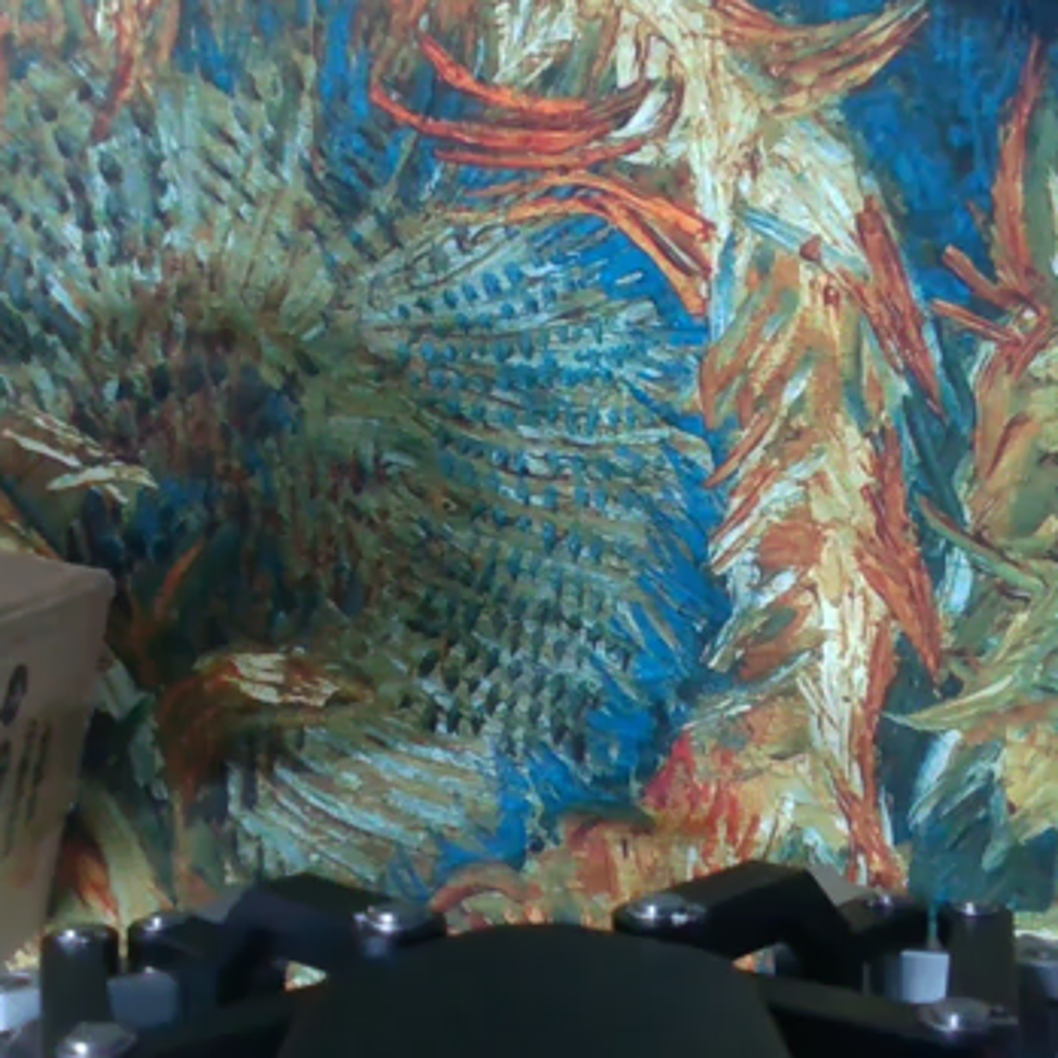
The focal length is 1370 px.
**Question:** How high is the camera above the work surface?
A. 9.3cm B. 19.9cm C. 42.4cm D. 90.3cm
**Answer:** C. 42.4cm

